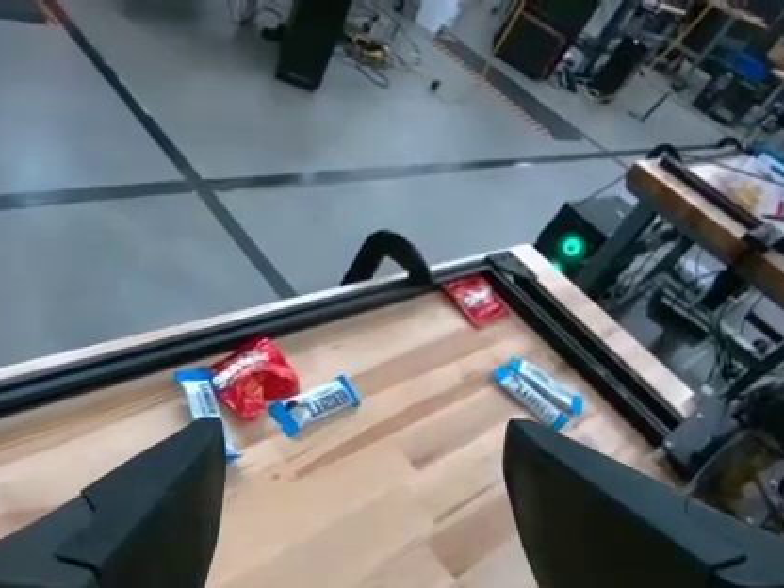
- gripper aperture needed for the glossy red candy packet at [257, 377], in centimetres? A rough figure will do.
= 5
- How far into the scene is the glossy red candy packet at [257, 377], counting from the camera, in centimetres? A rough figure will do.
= 54
